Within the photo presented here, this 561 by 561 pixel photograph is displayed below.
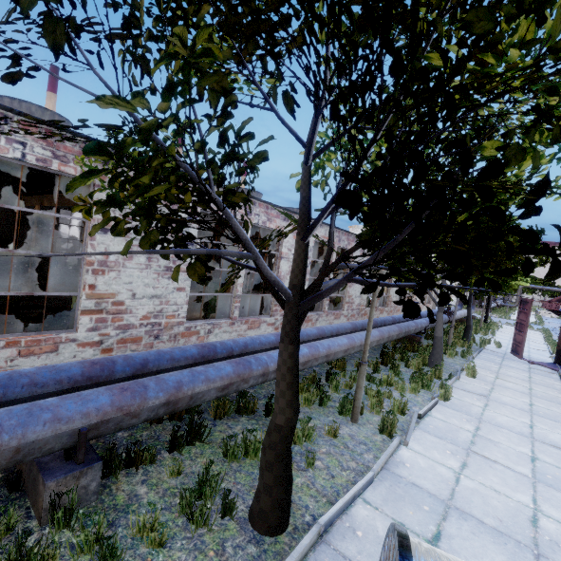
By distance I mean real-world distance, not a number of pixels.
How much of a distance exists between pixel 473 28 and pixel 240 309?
10.4 meters

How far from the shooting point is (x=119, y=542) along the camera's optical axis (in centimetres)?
327

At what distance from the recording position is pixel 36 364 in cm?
579

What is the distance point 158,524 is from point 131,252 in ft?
9.53

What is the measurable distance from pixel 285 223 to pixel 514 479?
28.5ft

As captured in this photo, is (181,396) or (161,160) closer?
(161,160)

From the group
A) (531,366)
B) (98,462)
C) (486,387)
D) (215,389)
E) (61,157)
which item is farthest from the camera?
(531,366)

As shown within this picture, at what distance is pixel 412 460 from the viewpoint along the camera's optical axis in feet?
18.4

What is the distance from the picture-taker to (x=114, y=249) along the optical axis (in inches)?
257

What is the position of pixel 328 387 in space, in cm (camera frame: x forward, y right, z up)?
(819, 128, -285)

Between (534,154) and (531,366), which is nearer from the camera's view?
(534,154)

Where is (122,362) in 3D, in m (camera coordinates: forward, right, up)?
(4.85, -2.53, -1.31)

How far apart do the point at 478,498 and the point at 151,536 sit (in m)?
4.78

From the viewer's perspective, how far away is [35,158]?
5259 mm

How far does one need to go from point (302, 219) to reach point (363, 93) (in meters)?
1.55

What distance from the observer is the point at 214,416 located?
19.1ft

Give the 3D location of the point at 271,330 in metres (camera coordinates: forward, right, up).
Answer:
(11.24, -0.36, -1.85)

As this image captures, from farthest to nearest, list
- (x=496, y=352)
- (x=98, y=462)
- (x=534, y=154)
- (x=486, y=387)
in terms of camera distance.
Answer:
(x=496, y=352)
(x=486, y=387)
(x=98, y=462)
(x=534, y=154)

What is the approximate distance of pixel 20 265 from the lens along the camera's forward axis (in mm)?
14635

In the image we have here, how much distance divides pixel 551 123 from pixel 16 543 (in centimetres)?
622

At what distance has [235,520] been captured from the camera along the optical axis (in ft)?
12.2

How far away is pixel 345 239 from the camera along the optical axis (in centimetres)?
1456

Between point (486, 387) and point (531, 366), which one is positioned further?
point (531, 366)
